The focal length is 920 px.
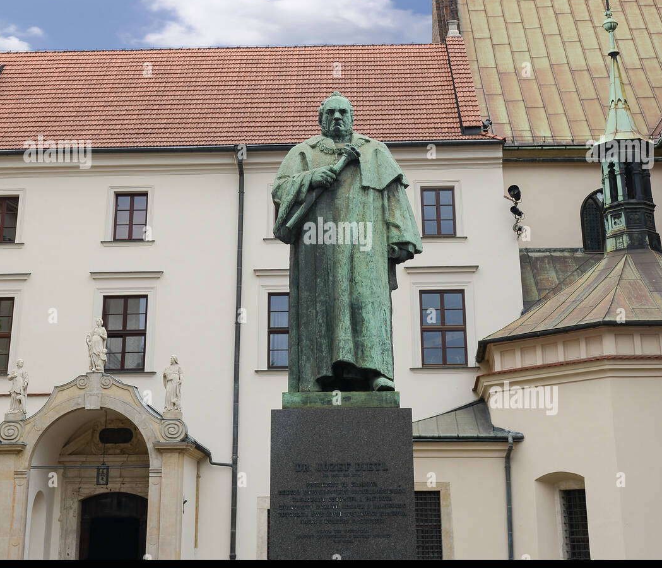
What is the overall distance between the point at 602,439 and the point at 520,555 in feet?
9.15

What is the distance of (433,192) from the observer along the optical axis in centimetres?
2161

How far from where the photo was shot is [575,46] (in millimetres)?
27657

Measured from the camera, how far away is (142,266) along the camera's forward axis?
21.2m

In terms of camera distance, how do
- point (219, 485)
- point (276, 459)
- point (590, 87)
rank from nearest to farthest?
point (276, 459), point (219, 485), point (590, 87)

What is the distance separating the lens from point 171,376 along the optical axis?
721 inches

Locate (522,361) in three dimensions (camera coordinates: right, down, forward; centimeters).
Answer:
(386, 155, 1859)

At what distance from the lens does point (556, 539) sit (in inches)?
690

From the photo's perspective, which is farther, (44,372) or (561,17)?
(561,17)

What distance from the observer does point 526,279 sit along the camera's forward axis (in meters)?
21.4

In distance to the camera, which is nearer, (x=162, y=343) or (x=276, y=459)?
(x=276, y=459)

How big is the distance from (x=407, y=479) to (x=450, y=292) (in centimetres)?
1440

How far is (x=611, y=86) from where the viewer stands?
22.2 metres

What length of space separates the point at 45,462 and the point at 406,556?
1438 cm

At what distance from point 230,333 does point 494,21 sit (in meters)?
14.5

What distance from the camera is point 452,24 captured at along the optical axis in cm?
2669

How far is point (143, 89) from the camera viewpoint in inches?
956

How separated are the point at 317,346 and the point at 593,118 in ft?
64.7

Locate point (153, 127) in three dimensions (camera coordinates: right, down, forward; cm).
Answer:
(-439, -387, 2277)

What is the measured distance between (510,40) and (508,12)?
1802 mm

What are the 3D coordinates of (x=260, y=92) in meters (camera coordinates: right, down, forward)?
(-1.83, -5.00, 24.03)
